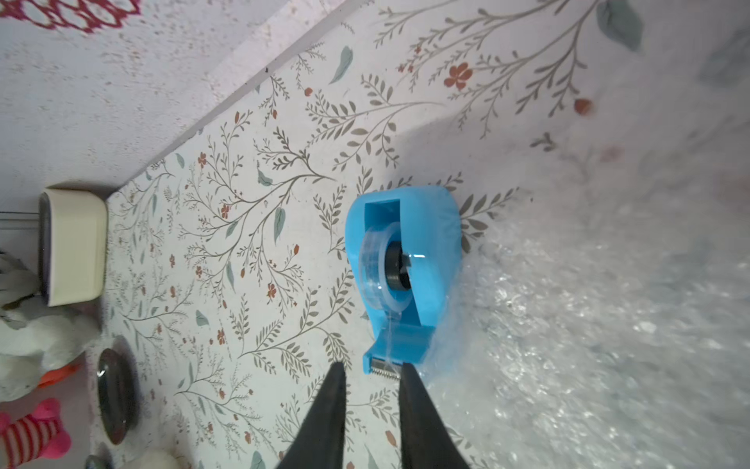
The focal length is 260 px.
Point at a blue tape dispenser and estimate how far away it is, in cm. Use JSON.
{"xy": [402, 238], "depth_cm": 12.7}
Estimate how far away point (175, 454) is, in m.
0.367
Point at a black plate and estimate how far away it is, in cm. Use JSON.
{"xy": [113, 375], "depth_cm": 45.9}
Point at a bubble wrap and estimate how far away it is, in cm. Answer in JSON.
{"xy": [587, 365], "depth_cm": 12.5}
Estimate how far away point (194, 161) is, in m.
0.325
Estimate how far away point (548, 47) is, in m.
0.131
